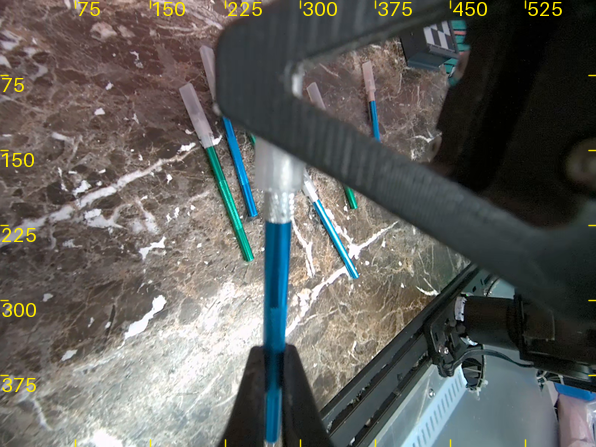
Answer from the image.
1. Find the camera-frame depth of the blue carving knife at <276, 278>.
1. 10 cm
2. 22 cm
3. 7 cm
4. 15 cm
3
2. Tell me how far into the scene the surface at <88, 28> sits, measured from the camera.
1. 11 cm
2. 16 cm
2
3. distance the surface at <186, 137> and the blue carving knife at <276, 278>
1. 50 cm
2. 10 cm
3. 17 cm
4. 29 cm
3
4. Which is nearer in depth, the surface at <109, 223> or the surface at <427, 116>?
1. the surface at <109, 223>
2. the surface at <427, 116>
1
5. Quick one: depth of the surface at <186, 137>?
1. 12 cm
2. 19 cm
2
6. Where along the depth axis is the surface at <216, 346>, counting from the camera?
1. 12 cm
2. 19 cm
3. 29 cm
2
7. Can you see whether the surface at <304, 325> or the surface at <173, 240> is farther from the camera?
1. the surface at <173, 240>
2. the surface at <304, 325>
2
